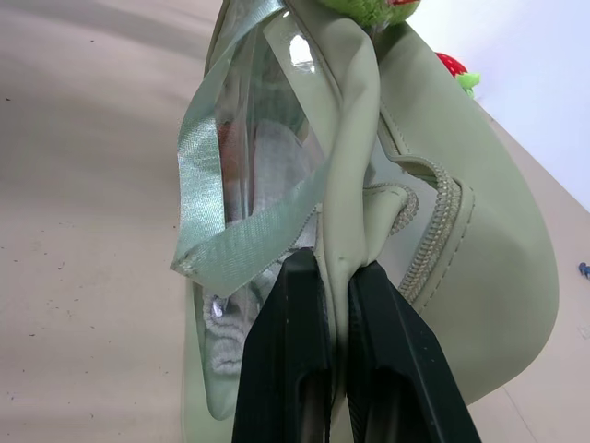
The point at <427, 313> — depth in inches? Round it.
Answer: 4
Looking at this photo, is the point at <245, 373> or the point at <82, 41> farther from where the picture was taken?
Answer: point at <82, 41>
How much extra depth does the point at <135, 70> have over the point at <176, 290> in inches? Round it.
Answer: 5
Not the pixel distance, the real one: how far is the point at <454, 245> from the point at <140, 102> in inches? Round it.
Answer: 12
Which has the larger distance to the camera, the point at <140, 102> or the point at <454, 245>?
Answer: point at <140, 102>
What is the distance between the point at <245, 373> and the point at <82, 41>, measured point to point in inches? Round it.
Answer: 15
